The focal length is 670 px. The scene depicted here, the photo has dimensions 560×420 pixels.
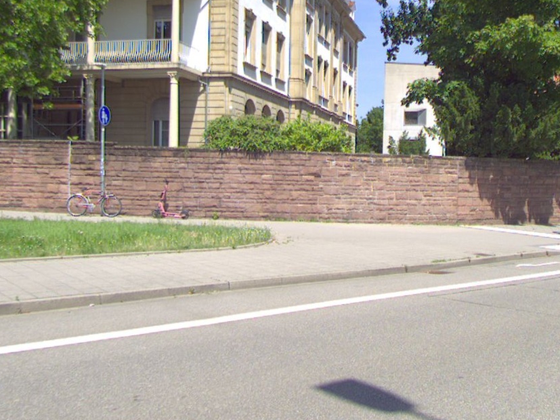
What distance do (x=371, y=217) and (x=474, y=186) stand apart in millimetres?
4038

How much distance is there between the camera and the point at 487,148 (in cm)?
2335

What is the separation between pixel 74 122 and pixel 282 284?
28766mm

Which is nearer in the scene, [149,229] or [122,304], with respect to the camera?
[122,304]

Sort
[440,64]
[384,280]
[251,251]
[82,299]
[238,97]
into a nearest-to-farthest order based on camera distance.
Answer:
[82,299], [384,280], [251,251], [440,64], [238,97]

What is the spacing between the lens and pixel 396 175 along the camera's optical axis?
22.5 metres

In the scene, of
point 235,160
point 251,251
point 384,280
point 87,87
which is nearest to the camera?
point 384,280

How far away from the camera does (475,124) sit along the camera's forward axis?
2308 centimetres

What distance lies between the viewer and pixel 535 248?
1539 centimetres

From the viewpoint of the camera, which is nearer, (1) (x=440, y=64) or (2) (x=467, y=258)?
(2) (x=467, y=258)

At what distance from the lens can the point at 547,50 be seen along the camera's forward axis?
2175cm

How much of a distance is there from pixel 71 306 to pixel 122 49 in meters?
26.0

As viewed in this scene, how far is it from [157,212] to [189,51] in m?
14.8

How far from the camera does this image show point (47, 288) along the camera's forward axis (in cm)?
877

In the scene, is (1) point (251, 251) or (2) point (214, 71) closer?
(1) point (251, 251)

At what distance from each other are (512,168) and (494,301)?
645 inches

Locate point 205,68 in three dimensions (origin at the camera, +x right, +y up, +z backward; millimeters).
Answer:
(-3723, 6808, -33607)

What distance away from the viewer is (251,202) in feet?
71.2

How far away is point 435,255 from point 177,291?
6.30 m

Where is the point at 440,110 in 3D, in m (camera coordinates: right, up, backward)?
(5.84, 3.48, -24.23)

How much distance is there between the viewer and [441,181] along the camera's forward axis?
75.4ft

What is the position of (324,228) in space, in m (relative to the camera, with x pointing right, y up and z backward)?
(1.23, -0.50, -18.76)

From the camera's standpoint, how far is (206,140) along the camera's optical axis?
22313mm
